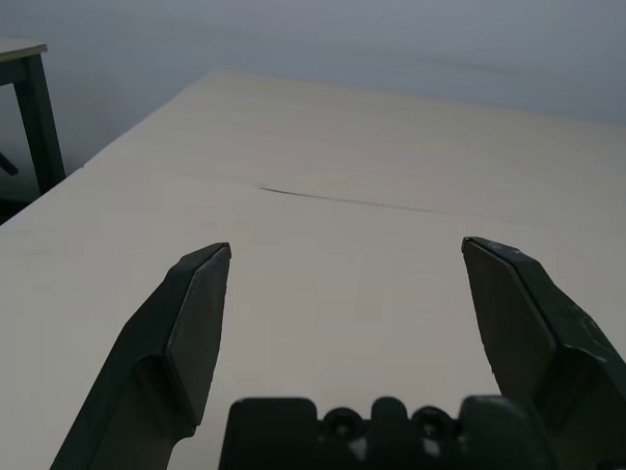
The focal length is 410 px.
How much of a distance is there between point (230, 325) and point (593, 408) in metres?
0.213

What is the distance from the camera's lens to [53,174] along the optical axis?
1003 mm

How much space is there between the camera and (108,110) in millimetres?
1182

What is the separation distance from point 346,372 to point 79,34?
1.221 m

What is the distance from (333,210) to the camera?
411 millimetres

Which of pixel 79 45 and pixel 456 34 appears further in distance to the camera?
pixel 79 45

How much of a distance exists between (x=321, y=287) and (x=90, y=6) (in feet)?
3.667

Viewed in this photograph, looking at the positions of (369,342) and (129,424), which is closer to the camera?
(129,424)

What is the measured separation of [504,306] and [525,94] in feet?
3.239

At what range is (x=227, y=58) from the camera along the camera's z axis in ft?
3.332

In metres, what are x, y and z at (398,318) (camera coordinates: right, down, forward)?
(0.059, 0.058, 0.281)

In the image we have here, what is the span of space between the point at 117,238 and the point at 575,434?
322mm

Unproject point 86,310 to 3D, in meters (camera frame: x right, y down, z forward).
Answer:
(-0.139, 0.047, 0.250)

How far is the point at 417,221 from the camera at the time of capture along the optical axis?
410mm

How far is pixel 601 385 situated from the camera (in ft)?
0.228

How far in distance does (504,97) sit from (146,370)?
102.7 cm

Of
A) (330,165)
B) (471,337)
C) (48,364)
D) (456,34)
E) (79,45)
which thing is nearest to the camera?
(48,364)

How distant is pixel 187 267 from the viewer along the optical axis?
0.343ft

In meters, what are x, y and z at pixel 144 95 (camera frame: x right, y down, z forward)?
(-0.461, -0.383, 1.127)

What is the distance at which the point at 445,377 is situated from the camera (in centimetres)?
24.0

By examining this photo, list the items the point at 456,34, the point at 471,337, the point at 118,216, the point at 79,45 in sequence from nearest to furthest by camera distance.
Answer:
1. the point at 471,337
2. the point at 118,216
3. the point at 456,34
4. the point at 79,45

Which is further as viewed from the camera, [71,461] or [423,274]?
[423,274]

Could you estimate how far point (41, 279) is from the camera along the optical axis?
0.886 feet
